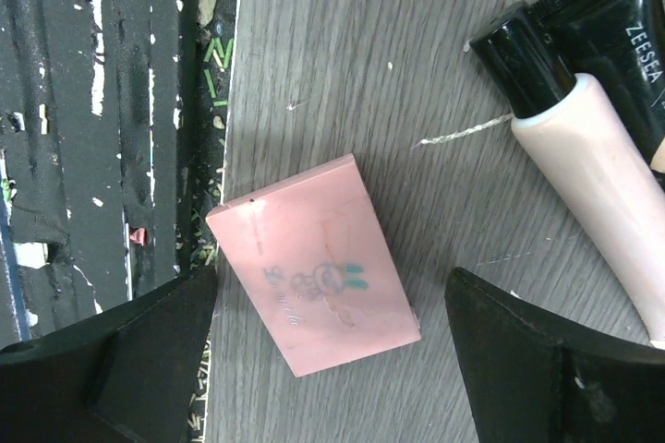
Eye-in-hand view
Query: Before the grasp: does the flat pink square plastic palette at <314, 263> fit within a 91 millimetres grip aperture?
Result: Yes.
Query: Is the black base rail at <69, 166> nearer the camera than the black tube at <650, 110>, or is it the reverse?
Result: Comparing how far the black base rail at <69, 166> and the black tube at <650, 110> are from the camera, the nearer is the black tube.
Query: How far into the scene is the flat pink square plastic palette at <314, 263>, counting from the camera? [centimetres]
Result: The flat pink square plastic palette at <314, 263> sits 13.4 centimetres from the camera.
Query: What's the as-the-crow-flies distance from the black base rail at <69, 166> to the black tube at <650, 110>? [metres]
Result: distance from the black base rail at <69, 166> to the black tube at <650, 110> is roughly 0.176 metres
